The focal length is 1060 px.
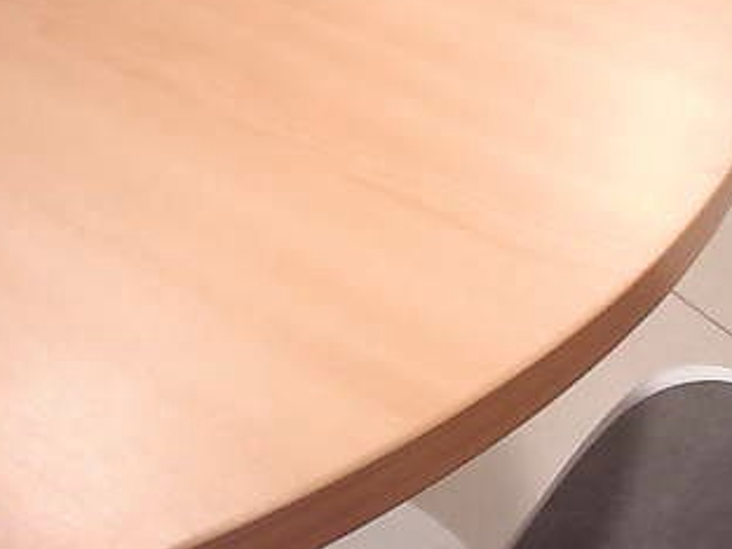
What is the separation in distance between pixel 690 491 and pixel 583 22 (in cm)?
29.4

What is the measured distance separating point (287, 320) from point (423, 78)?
5.71 inches

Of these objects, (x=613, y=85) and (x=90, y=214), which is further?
(x=613, y=85)

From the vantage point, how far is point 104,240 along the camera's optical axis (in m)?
0.348

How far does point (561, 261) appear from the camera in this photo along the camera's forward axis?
0.331m

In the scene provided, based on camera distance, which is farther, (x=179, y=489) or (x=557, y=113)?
(x=557, y=113)

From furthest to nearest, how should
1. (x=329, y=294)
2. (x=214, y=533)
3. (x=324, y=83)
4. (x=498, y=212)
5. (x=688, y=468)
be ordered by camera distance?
(x=688, y=468)
(x=324, y=83)
(x=498, y=212)
(x=329, y=294)
(x=214, y=533)

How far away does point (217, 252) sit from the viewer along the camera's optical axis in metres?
0.341

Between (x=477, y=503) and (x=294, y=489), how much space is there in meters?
0.986

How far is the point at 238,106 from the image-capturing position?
16.06 inches

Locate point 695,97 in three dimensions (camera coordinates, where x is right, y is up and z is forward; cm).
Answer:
(12.9, 6.9, 40.3)

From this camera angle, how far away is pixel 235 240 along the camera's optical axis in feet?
1.135

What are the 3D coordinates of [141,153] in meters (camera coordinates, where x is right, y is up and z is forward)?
(-0.078, 0.043, 0.386)

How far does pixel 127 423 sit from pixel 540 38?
0.246m

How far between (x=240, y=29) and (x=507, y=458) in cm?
90.0

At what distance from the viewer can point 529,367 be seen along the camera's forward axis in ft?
0.972

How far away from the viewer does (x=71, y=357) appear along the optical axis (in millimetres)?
309

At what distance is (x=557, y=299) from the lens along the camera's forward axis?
317 millimetres

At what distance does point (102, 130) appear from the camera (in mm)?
397

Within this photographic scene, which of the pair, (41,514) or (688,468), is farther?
(688,468)

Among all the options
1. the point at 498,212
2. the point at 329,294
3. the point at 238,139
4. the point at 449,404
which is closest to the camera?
the point at 449,404

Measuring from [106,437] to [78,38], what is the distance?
222mm

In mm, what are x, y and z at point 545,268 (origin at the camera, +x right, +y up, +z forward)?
(55, 1, 328)
